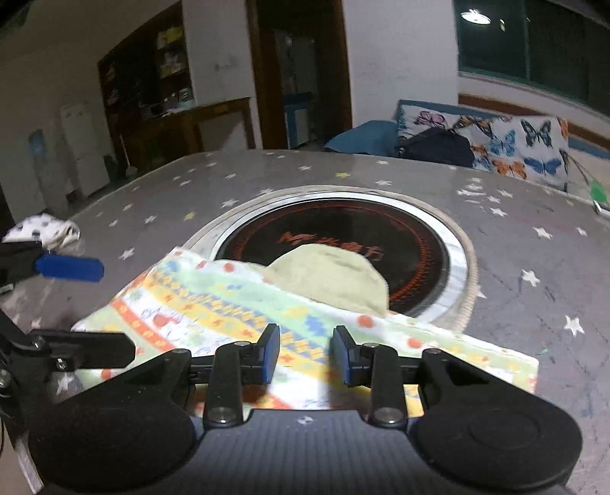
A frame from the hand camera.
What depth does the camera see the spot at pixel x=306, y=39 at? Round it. 3.11 m
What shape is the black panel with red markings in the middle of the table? Round, like a circle
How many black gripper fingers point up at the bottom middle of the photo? Two fingers
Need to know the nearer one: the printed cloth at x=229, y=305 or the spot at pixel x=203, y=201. the printed cloth at x=229, y=305
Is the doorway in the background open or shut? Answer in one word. Open
